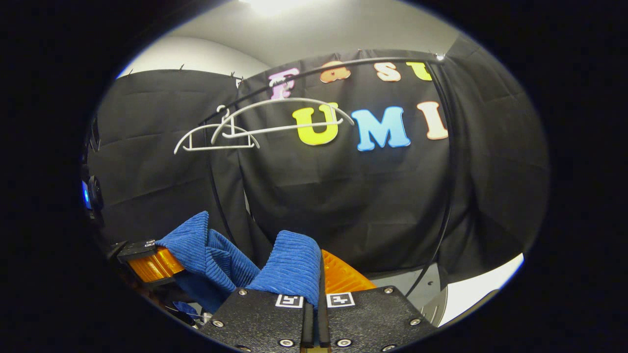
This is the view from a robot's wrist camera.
Question: Length of the straight line joining the spot at (260, 188) and the spot at (232, 187), in mm?
Answer: 208

Question: Length of the straight line joining the spot at (283, 226) and the spot at (301, 124), in mm?
Answer: 832

Question: Length of the straight line joining the spot at (369, 271) and the spot at (430, 241), in mm?
Answer: 518

Question: depth of the spot at (260, 188)
Use mm.
Answer: 1095

